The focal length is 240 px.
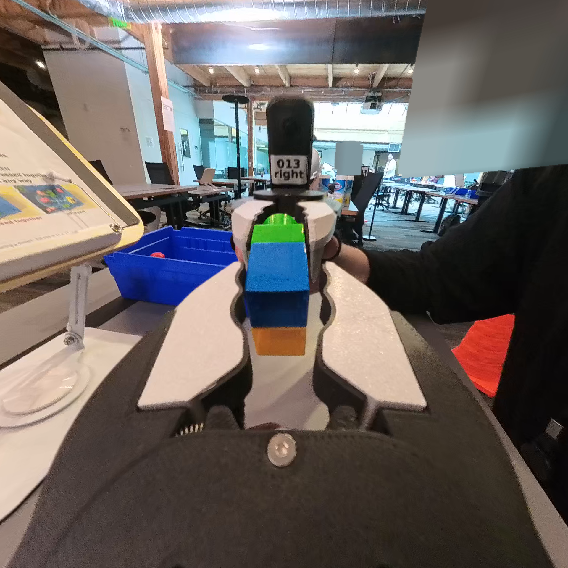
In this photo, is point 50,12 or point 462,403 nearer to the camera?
point 462,403

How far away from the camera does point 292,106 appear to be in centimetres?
21.3

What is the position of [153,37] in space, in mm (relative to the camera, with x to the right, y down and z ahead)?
(-1837, -3472, 3351)

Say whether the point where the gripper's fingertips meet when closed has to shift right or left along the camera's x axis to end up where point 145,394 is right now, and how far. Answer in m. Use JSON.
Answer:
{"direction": "left", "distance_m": 0.037}

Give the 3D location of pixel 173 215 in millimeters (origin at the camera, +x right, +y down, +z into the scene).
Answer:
(-1430, -888, 3075)

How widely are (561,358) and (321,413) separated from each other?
23.4cm

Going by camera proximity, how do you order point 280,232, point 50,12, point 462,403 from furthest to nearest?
point 50,12 > point 280,232 > point 462,403

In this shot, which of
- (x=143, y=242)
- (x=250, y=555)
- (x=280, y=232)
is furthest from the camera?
(x=143, y=242)

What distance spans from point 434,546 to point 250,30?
4.946 m

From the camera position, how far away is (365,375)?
2.67 inches

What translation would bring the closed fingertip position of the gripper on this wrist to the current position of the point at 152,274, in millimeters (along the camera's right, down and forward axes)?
(-235, -7, 282)

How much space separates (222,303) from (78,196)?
0.311 metres

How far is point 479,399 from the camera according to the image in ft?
0.977

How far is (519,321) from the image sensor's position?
0.272 metres

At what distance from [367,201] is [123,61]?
244.13 inches

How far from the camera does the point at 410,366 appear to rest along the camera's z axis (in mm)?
71

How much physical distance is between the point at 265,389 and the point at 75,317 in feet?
0.876

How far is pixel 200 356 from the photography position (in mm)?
73

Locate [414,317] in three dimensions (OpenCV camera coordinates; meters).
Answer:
(0.245, 0.062, 0.447)

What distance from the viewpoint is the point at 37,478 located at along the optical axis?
20.1 cm

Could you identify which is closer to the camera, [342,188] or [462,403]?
[462,403]

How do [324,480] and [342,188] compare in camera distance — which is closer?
[324,480]

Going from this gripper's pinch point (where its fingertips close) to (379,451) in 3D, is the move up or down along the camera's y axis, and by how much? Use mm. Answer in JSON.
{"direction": "down", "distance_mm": 45}

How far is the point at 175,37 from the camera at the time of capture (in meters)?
3.562

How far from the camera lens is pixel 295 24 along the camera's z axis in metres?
3.246

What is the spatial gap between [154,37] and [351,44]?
108.50 inches

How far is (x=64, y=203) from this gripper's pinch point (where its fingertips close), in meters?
0.284
